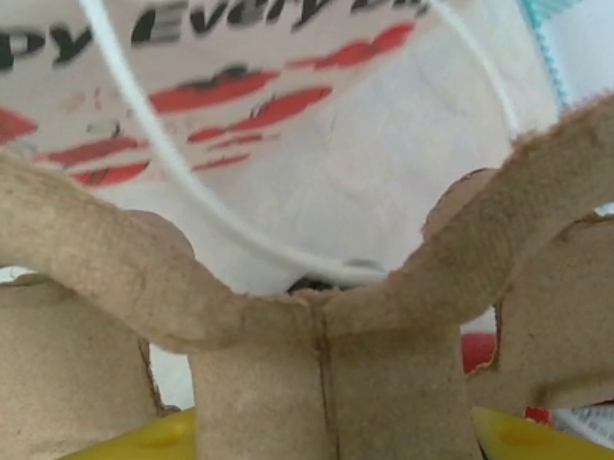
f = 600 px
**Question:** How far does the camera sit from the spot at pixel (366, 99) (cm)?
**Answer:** 47.7

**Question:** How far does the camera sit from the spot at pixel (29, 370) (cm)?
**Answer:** 9.6

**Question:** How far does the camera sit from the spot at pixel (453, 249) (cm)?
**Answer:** 6.3

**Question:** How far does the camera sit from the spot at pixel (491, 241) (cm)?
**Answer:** 6.3

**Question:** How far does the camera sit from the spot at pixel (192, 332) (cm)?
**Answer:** 6.3

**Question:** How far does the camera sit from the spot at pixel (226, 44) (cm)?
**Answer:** 18.3

